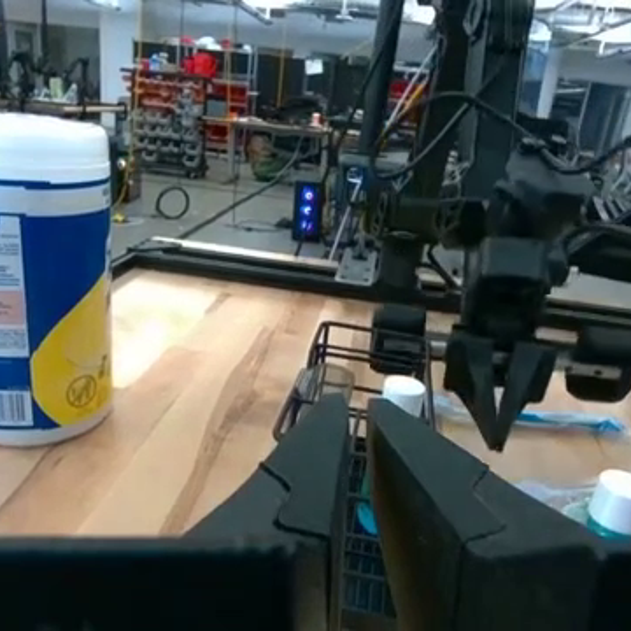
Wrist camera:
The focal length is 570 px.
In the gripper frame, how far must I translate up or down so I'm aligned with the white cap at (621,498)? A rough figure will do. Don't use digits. Sixteen centimetres down
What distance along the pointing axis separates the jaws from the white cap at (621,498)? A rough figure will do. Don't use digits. Nineteen centimetres
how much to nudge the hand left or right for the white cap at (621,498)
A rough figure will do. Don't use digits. Eighteen centimetres to the right
